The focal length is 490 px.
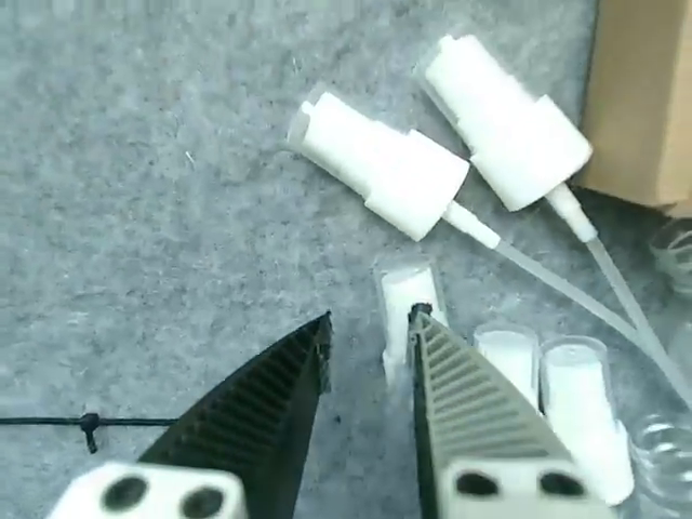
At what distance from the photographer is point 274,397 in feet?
0.34

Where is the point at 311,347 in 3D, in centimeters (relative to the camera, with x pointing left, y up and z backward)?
(0.8, -2.2, -12.1)

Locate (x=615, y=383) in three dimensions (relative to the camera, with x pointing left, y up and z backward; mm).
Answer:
(-79, -36, -143)

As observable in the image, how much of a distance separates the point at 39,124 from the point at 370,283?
4.10 inches

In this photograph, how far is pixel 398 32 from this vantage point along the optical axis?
122mm

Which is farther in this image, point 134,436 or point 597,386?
point 134,436

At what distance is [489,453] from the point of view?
0.274 feet

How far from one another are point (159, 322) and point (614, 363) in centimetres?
13.6

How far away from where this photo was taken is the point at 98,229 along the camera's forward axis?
146 millimetres

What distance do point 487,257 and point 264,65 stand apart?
7.9 cm

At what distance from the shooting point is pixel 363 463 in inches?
6.27

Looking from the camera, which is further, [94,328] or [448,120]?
[94,328]

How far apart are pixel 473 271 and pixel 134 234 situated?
0.10 metres

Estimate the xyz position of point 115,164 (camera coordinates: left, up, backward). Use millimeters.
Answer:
(65, 27, -140)

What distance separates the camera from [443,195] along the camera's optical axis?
0.366 feet

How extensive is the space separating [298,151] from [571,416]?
10.3cm

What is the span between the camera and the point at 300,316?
0.15 metres

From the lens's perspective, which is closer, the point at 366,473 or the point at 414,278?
the point at 414,278

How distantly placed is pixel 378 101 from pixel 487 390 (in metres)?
0.08

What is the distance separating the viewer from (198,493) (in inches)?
2.92

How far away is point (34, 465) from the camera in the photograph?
0.17 metres
